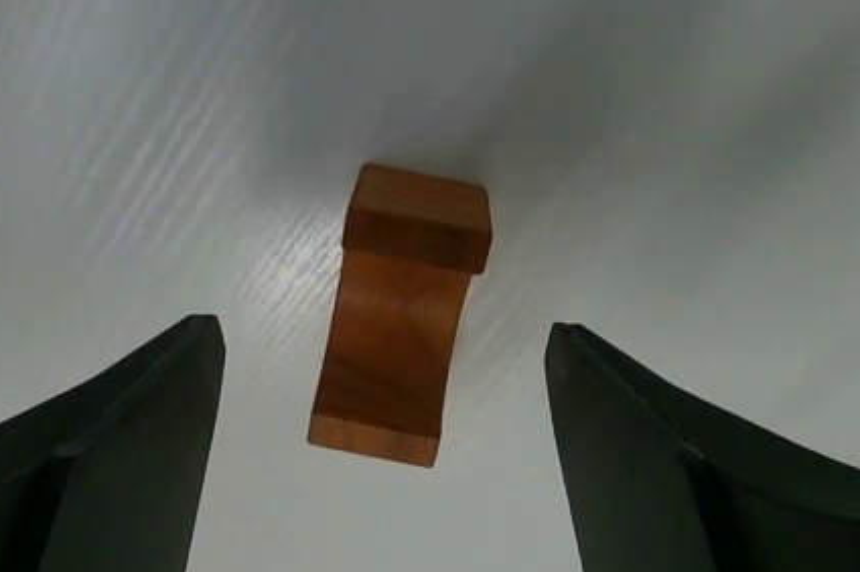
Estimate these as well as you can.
gripper aperture needed for the reddish-orange wood block? A rough figure will do.
approximately 29 millimeters

How long would the reddish-orange wood block be if I held it up to a ruler? A rough figure will do.
approximately 63 millimeters

